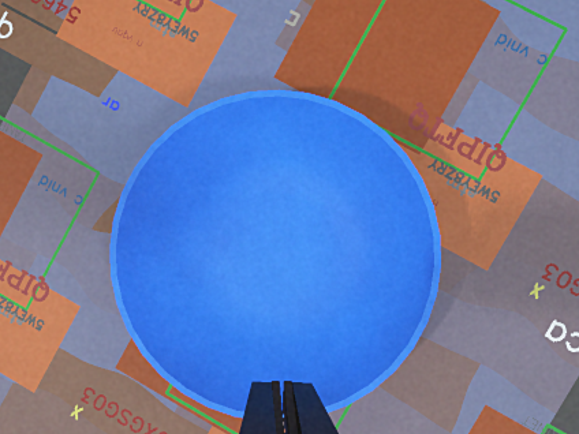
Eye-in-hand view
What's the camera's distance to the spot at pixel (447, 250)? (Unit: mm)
307 mm
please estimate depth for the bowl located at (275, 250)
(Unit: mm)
306 mm
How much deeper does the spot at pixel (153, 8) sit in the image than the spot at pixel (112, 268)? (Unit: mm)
45 mm
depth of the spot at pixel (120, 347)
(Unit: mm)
311 mm
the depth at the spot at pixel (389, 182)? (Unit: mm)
283 mm
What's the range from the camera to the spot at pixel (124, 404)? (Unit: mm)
310 mm
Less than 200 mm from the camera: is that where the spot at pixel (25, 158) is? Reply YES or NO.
NO
